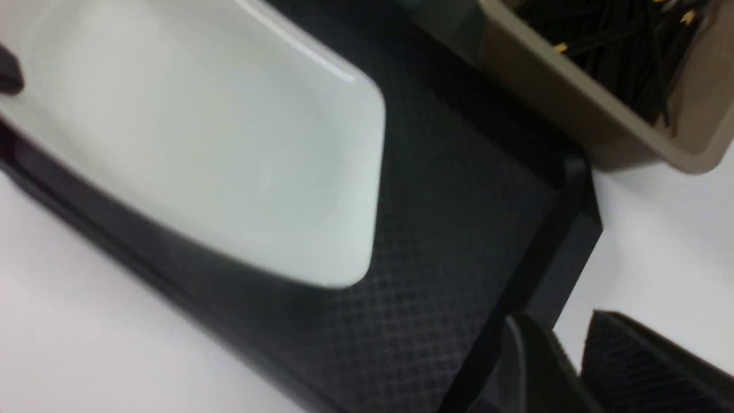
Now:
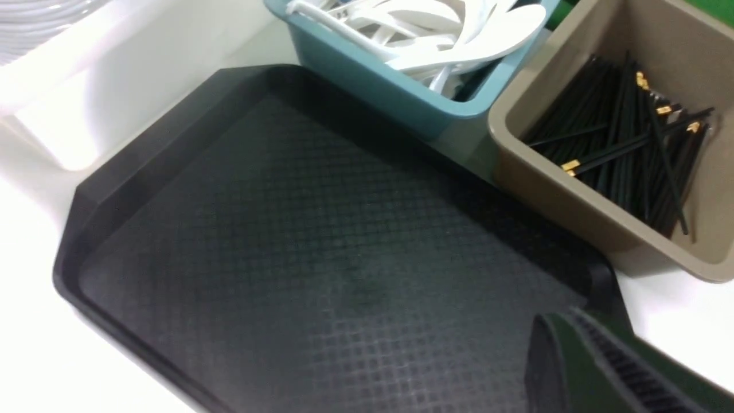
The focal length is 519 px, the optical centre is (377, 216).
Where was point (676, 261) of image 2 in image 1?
[658, 153]
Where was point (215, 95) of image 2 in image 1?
out of view
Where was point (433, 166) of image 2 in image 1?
[409, 44]
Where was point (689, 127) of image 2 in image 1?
[684, 17]
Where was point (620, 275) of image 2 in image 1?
[596, 172]
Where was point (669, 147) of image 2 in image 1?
[661, 36]
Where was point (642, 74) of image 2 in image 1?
out of view
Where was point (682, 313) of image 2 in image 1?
[653, 211]
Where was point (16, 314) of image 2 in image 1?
out of view
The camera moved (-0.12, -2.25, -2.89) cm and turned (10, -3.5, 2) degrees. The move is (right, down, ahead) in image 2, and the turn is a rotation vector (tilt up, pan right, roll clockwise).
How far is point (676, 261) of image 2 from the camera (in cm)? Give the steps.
Match in image 1: (658, 153)
Lens distortion: small
Without the rotation = (658, 153) rotated by (-10, 3.5, -2) degrees = (697, 233)
Parallax in y = 233 - 261 = -28 px
Pixels from centre = 233 - 216 = 17 px
Depth = (focal length * move down - pixels from centre * move ahead) / parallax = (519 * (-2.25) - 17 * (-2.89)) / (-28) = (-1167.75 - (-49.13)) / (-28) = -1118.62 / (-28) = 40.0 cm
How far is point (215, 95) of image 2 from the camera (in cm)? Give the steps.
Match in image 1: out of view, so can't triangulate
Depth by eye: about 48.3 cm
